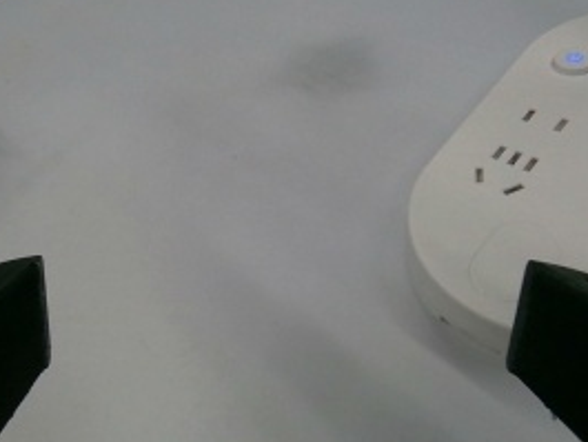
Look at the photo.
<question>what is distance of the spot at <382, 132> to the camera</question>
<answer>0.267 m</answer>
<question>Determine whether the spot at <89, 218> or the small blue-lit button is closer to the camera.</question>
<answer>the small blue-lit button</answer>
